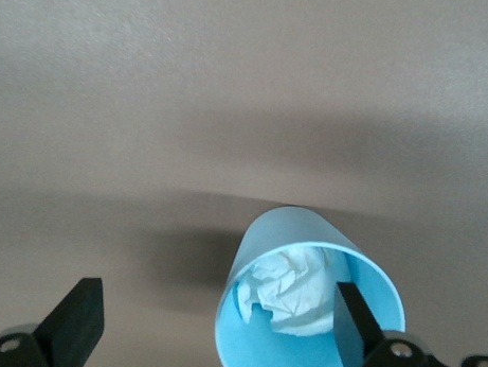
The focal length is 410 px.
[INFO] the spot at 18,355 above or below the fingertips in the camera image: below
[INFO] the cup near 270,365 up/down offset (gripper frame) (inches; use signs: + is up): -1.6
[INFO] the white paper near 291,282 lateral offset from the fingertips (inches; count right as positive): +1.3
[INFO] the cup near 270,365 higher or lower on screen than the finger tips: lower
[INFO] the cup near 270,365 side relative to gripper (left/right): right
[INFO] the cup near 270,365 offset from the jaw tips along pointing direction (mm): 24
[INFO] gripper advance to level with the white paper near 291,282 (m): 0.042
